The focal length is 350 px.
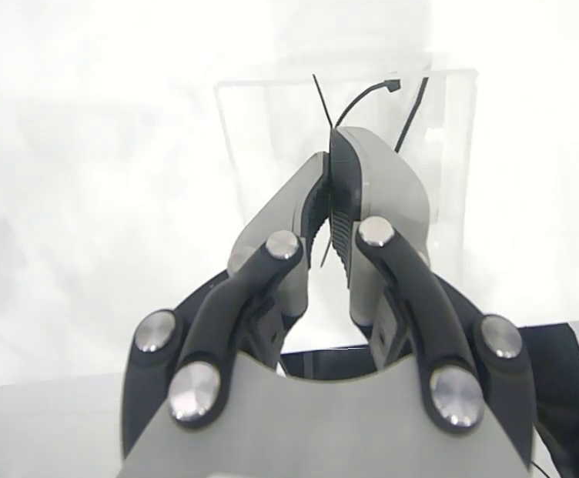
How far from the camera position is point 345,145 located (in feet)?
0.374

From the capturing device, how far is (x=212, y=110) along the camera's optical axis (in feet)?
0.557

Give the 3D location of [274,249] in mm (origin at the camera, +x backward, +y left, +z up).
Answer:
(-86, 3, -1)

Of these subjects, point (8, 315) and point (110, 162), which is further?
point (8, 315)

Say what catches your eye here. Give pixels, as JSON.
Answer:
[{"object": "thin black zip tie", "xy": [393, 85]}, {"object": "clear plastic box", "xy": [461, 138]}]

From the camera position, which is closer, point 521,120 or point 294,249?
point 294,249

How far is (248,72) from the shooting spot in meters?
0.152

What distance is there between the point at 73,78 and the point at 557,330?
1.010m

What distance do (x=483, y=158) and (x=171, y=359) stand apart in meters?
0.147

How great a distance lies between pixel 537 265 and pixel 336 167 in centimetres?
13.6

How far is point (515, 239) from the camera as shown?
0.172 metres

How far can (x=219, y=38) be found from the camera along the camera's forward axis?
145mm

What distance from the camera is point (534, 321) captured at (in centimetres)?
20.0

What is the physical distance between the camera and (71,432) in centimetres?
214.3

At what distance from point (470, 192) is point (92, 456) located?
2570 millimetres

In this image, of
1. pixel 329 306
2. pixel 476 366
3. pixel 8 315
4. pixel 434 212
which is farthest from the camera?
pixel 8 315

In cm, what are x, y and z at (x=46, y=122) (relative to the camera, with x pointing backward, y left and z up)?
(-20.1, 13.7, 6.9)

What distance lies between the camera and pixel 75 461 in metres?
2.321
